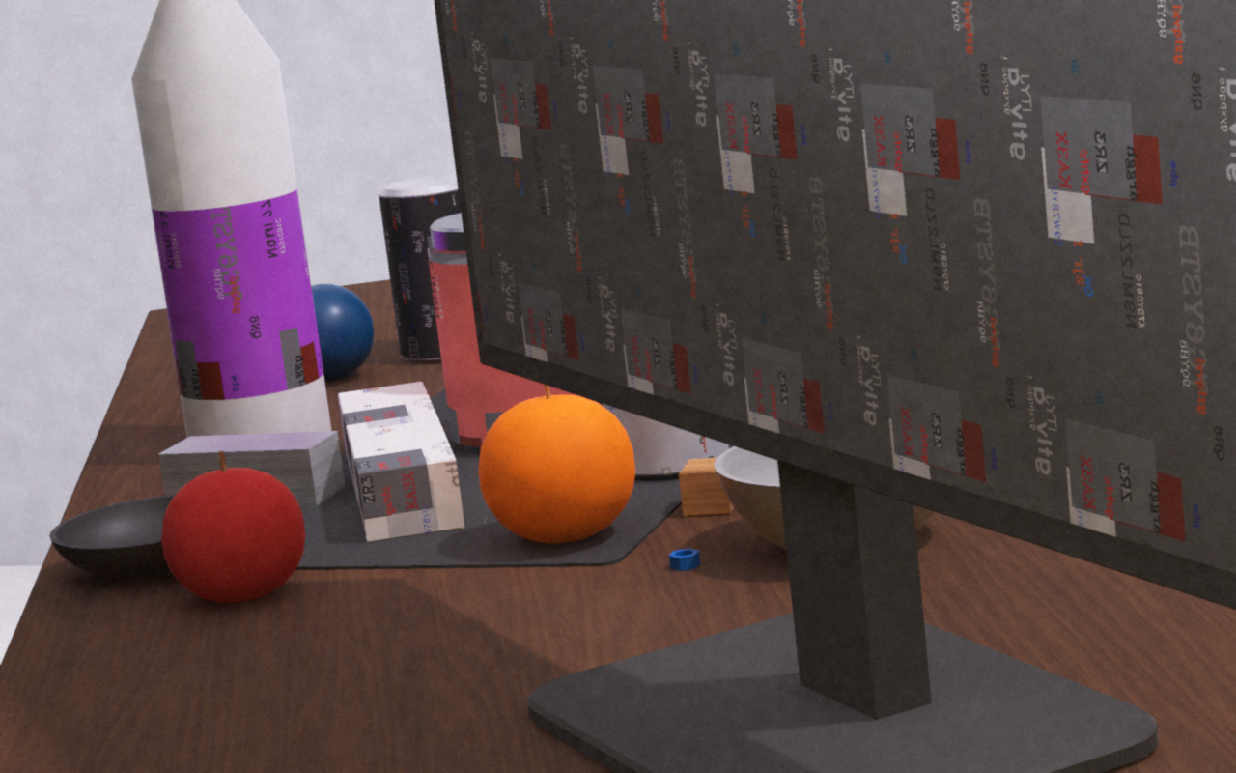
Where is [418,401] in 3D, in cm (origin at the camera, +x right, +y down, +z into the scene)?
(-11.4, 0.9, 145.9)

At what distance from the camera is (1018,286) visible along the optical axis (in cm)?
80.1

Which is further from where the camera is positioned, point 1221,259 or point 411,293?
point 411,293

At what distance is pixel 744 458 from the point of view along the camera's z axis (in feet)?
4.10

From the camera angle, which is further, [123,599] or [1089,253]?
[123,599]

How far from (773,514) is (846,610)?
0.22 metres

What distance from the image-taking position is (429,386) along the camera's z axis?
5.528ft

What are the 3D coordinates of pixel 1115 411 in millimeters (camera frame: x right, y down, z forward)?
(150, 7, 769)

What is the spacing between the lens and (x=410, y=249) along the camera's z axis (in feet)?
5.70

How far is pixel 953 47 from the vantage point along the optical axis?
0.81 metres

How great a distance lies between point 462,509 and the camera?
131.9 cm

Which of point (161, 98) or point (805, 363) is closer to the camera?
point (805, 363)

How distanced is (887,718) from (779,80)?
24.2cm

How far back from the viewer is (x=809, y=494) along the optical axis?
38.09 inches

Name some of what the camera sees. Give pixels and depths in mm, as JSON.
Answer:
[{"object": "nut", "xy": [685, 559], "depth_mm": 1207}, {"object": "block", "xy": [268, 453], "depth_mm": 1404}]

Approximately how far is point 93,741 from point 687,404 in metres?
0.29

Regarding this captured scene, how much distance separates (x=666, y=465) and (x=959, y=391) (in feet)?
1.74

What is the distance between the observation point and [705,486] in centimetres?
129.3
